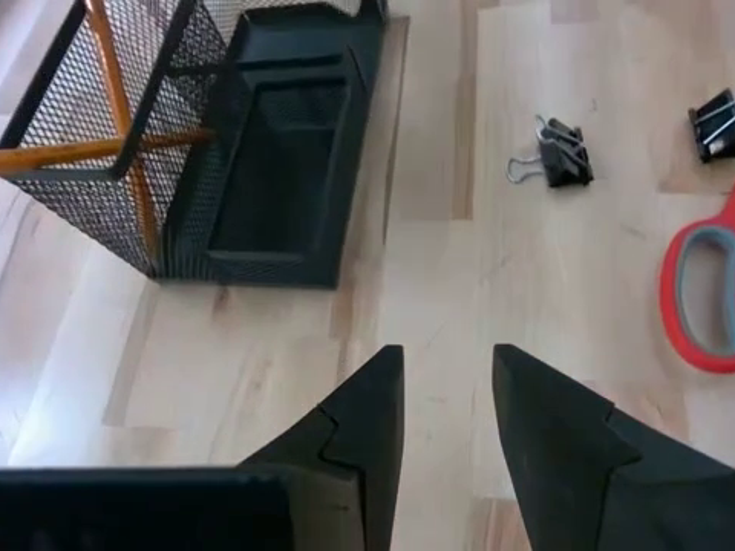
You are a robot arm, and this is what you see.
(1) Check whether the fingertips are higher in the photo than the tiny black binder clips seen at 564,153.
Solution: no
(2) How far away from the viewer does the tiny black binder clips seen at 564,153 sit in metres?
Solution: 0.245
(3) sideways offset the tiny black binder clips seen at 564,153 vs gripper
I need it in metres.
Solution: 0.069 right
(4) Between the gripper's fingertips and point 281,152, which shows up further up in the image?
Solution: point 281,152
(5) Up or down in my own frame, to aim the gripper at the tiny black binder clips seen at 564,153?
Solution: up
